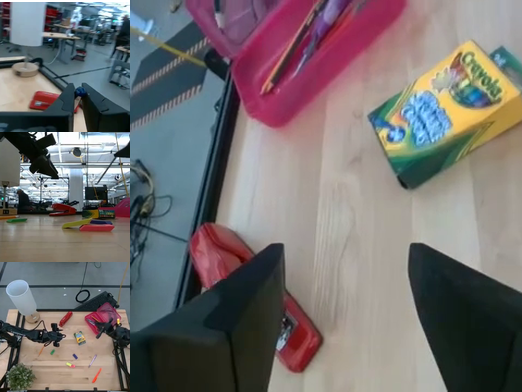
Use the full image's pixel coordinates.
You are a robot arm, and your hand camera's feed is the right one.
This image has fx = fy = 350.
Determine the length of the crayon box at (461, 109).
Answer: around 114 millimetres
Between the crayon box at (461, 109) and the red stapler at (302, 341), how far is it?
Answer: around 207 millimetres
